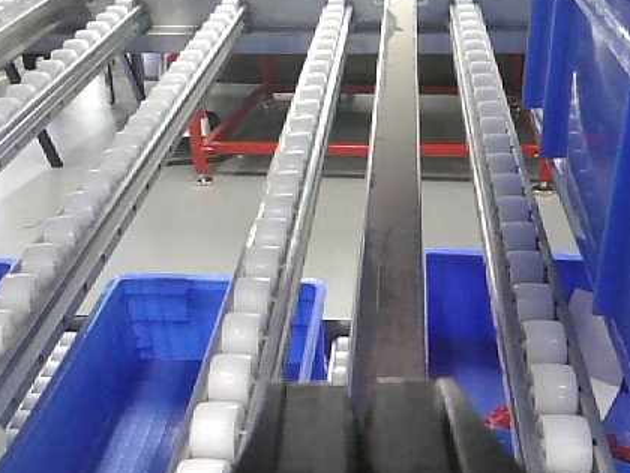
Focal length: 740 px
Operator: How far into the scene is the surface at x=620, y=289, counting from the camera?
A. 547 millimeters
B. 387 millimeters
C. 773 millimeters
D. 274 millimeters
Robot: B.
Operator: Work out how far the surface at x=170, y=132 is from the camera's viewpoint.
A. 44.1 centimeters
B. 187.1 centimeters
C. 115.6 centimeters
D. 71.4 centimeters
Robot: D.
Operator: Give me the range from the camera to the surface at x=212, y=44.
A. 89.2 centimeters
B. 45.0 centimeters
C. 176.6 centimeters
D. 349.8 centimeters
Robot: A.
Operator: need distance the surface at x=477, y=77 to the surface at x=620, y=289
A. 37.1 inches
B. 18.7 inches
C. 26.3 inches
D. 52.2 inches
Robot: B.
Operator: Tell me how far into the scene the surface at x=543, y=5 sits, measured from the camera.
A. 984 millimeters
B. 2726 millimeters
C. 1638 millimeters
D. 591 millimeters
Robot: D.
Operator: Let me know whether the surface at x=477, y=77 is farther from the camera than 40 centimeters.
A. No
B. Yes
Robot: B.
